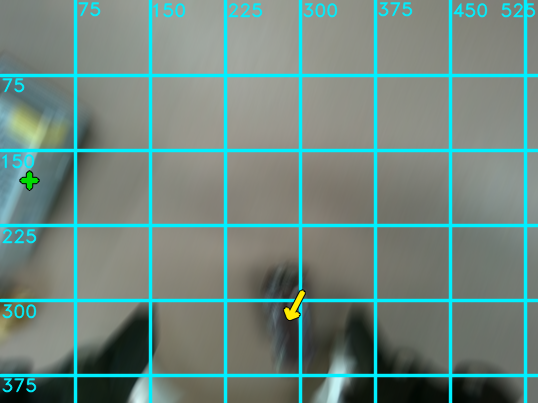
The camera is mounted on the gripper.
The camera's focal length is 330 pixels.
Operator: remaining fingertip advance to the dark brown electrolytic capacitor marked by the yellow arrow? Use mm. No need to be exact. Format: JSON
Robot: {"answer_mm": 47}
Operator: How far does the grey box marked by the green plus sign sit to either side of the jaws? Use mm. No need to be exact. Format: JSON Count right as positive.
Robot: {"right_mm": -140}
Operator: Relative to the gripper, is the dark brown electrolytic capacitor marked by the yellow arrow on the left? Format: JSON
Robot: {"answer": false}
